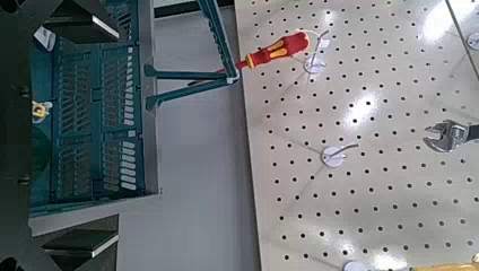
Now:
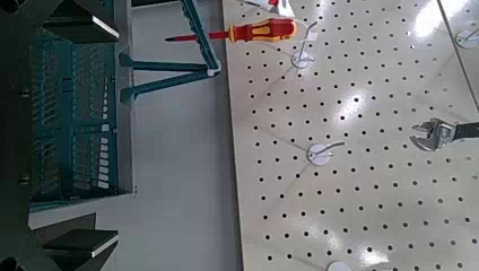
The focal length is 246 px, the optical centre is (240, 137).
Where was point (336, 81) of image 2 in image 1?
[347, 86]
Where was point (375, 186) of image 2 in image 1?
[389, 187]
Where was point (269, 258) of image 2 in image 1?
[286, 257]
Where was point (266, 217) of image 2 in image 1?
[282, 217]
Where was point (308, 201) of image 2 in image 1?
[323, 202]
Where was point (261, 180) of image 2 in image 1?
[277, 182]
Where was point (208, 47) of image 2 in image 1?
[229, 57]
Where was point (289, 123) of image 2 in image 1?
[303, 127]
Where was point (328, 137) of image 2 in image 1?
[341, 139]
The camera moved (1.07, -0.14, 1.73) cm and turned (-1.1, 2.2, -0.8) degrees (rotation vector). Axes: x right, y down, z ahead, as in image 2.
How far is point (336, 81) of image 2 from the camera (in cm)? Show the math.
Match in image 1: (347, 86)
Lens distortion: small
Without the rotation = (347, 86) rotated by (1.1, -2.2, 0.8) degrees = (337, 83)
Disparity in y = 83 - 81 = 2 px, too small to triangulate
Depth by eye ≈ 42.3 cm
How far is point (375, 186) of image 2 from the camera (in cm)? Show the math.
Match in image 1: (389, 187)
Lens distortion: small
Without the rotation = (389, 187) rotated by (1.1, -2.2, 0.8) degrees = (375, 183)
Disparity in y = 183 - 186 = -3 px, too small to triangulate
Depth by eye ≈ 37.7 cm
